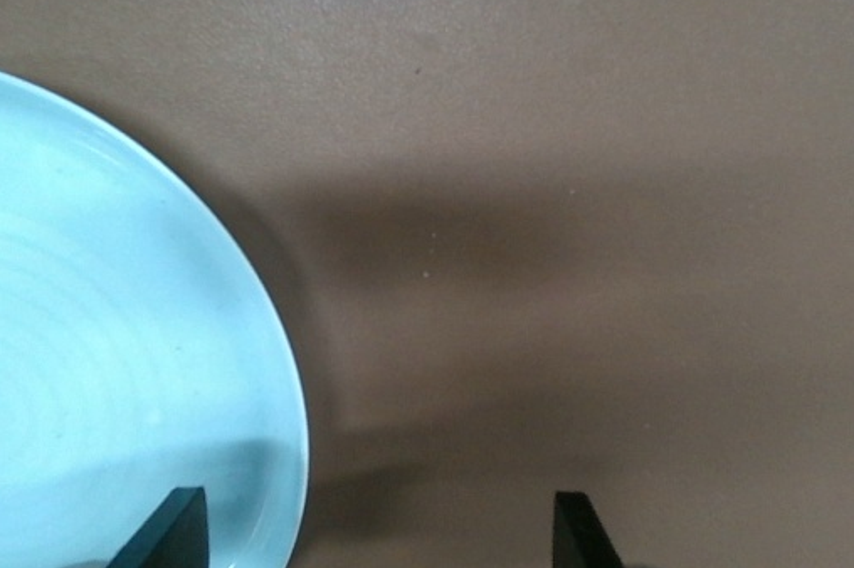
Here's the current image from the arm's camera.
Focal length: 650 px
At which pixel can you see the plate, and how far away, in inches? If it isn't there, say absent.
(37,360), 6.7 in
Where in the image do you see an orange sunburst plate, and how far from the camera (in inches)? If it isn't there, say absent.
absent
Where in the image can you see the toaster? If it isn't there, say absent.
absent
